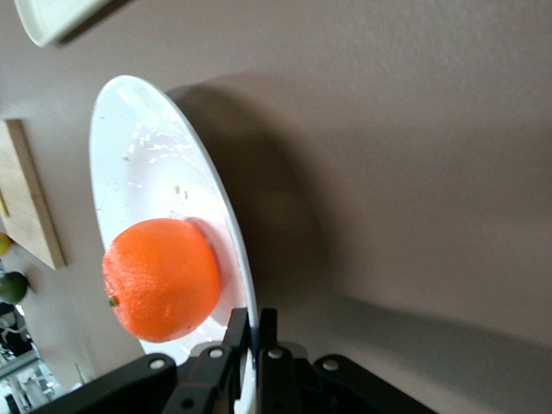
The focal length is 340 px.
Do you know how wide the orange at x=161, y=280 is? Round it. Answer: roughly 0.06 meters
Where along the depth axis is the orange at x=161, y=280, counting from the camera? Round it. Answer: roughly 0.18 meters
